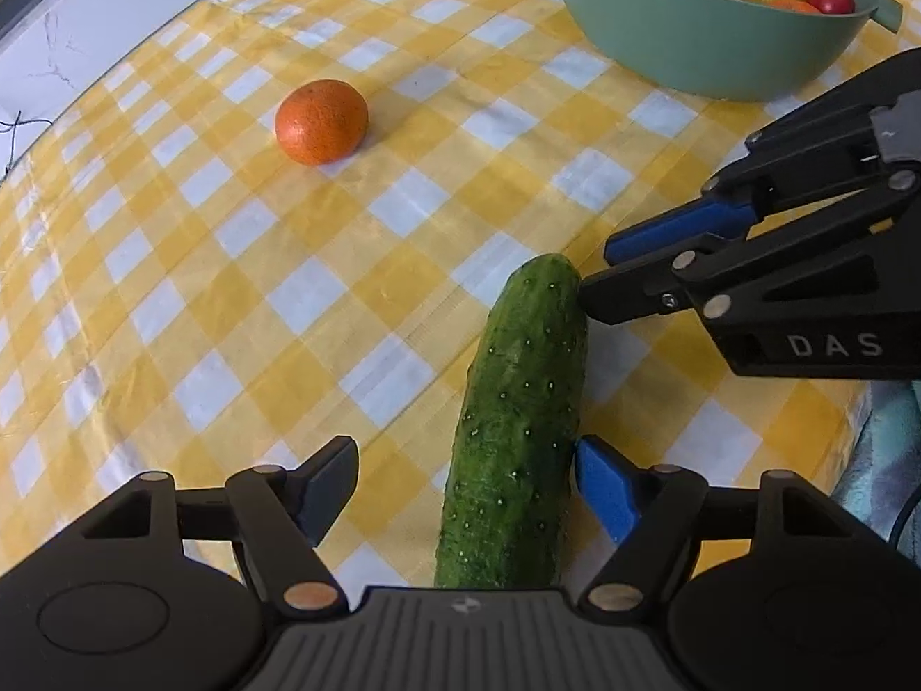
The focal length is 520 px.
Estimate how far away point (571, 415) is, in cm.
14.7
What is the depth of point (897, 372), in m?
0.072
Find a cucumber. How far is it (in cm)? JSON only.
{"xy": [519, 422], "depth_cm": 13.9}
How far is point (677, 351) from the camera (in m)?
0.190
